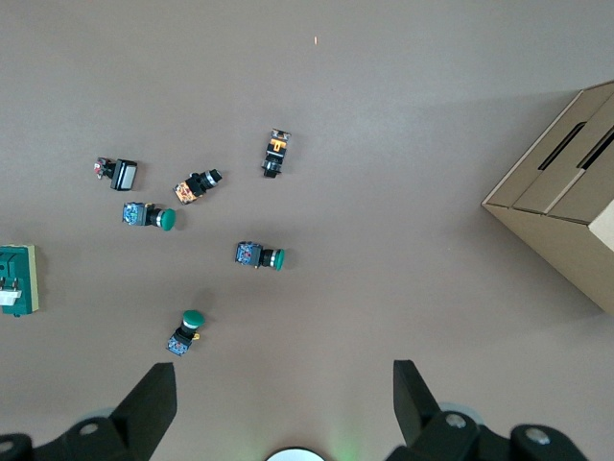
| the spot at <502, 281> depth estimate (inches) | 25.8 |
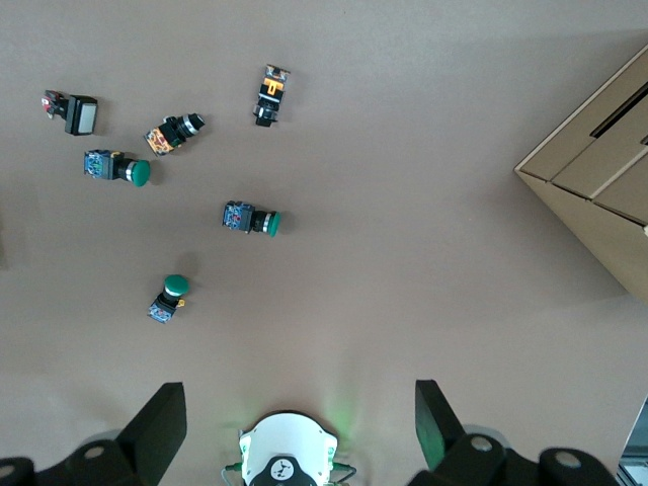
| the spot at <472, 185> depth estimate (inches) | 22.6 |
